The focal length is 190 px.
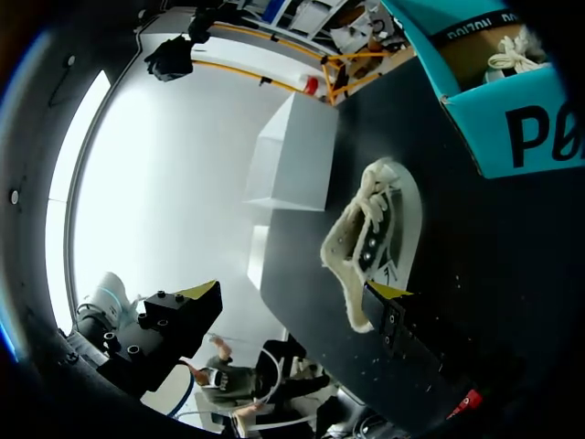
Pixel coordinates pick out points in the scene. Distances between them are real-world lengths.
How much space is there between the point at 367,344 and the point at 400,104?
440 mm

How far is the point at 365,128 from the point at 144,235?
5.583 feet

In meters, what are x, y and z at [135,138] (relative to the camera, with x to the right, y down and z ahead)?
(-1.411, -0.705, 1.197)

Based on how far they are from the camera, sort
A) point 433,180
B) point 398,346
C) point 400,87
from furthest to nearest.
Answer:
point 400,87, point 433,180, point 398,346

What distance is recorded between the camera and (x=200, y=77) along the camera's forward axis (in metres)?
1.41

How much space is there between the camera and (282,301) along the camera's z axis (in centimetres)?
59.3

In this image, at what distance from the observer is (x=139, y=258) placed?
124.2 centimetres

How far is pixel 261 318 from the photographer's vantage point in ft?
5.43

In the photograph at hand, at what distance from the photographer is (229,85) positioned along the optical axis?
1.54 meters

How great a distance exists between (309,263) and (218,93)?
6.000 ft

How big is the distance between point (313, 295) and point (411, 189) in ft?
1.10

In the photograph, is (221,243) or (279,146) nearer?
(279,146)

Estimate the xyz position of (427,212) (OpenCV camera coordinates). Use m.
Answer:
(0.190, -0.006, 0.226)

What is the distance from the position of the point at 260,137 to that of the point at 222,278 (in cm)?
125.2

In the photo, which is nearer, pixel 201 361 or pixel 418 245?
pixel 418 245

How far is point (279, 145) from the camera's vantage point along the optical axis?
31.05 inches

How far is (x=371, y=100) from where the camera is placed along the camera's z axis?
35.9 cm

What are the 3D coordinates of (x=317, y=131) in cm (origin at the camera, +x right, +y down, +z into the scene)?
(6.3, -21.8, 45.5)

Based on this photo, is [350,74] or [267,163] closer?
[267,163]

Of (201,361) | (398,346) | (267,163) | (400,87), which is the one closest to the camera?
(398,346)

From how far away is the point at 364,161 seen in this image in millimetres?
368

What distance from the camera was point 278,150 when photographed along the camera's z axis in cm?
78.8

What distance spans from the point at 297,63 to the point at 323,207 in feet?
6.52
